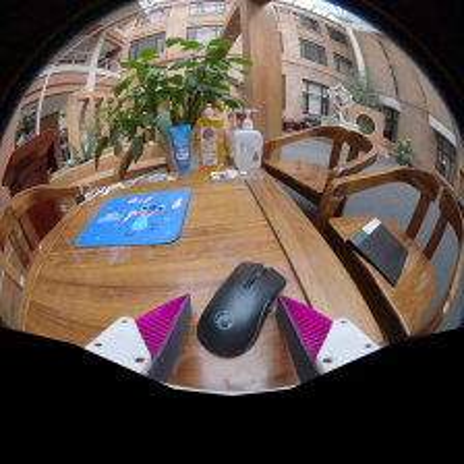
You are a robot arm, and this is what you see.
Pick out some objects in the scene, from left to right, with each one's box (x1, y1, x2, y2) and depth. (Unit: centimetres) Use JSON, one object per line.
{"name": "blue mouse pad", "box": [75, 189, 191, 247], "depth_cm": 34.4}
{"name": "blue squeeze tube", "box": [168, 124, 191, 176], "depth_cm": 47.0}
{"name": "yellow liquid bottle", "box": [195, 104, 226, 174], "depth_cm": 45.9}
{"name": "black computer mouse", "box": [197, 263, 286, 356], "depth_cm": 15.1}
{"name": "white pump bottle", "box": [234, 108, 263, 170], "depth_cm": 49.8}
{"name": "wooden chair", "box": [263, 126, 377, 205], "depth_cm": 91.4}

